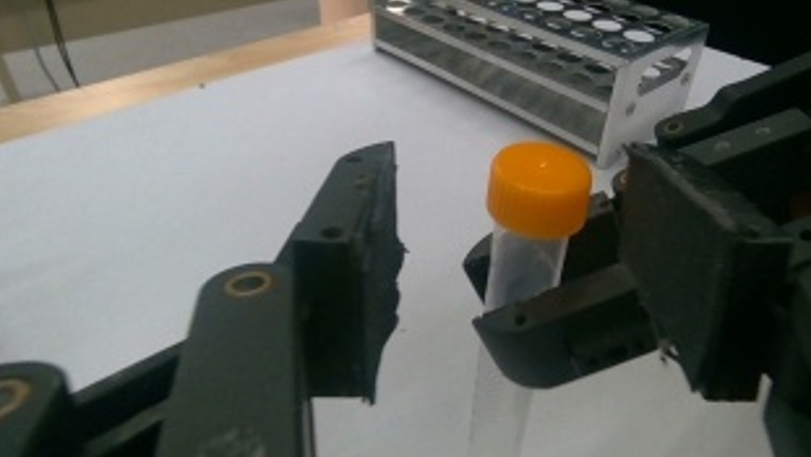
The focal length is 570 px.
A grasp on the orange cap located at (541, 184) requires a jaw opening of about 20 millimetres.
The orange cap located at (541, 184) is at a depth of 113 millimetres.
